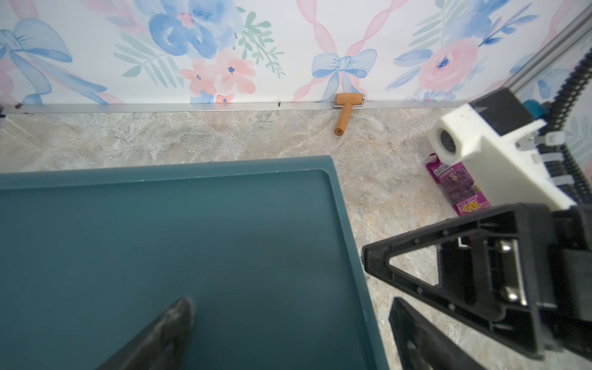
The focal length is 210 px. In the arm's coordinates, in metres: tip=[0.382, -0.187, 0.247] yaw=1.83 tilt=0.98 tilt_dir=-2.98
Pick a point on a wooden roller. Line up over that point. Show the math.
Wooden roller: pixel (346, 108)
Going straight down, the gripper lands at: (289, 305)
Error right in the image: about 0.155 m
Error up in the image: about 0.370 m
Image right, in the arm's axes = (cos(yaw), sin(yaw)) = (cos(1.83), sin(1.83)) = (-0.256, 0.967)
Image up, in the arm's axes = (-sin(yaw), cos(yaw)) = (-0.967, -0.256)
Move = error right * image right + error up * image up = 0.155 * (-0.256, 0.967) + 0.370 * (-0.967, -0.256) = (-0.397, 0.055) m
New position = tip + move = (0.382, -0.187) + (-0.397, 0.055) = (-0.015, -0.132) m
Distance to move = sqrt((-0.397)^2 + 0.055^2) = 0.401 m
Lined up before moving (within 0.02 m)? 0.401 >= 0.02, so no
